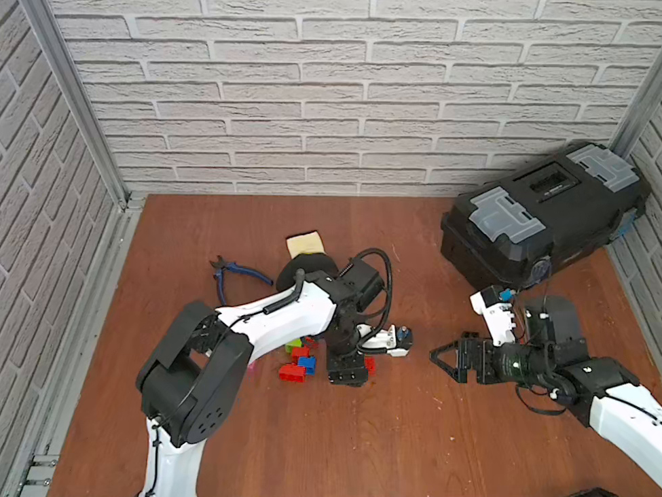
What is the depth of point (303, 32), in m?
0.95
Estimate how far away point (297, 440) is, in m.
0.86
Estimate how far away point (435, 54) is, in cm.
98.5
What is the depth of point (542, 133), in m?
1.13
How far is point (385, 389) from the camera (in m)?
0.92
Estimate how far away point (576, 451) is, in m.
0.85
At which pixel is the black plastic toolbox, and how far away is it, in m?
(505, 233), 0.925 m
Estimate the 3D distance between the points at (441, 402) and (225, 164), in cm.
73.0
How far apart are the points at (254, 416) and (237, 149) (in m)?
0.61
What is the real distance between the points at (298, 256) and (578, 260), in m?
0.62
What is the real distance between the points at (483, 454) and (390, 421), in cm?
16.8
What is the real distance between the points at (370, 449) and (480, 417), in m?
0.21
